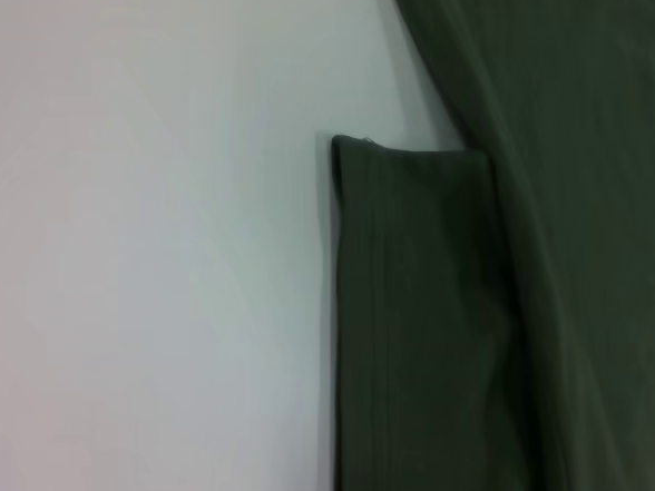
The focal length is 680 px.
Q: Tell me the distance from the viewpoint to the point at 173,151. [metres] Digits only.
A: 0.220
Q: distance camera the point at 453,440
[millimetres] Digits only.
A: 229
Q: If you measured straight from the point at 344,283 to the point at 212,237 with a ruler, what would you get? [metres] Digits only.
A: 0.048
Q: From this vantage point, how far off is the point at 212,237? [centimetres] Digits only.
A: 21.4
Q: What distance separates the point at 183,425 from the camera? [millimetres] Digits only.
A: 186
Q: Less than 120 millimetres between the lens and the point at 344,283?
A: No
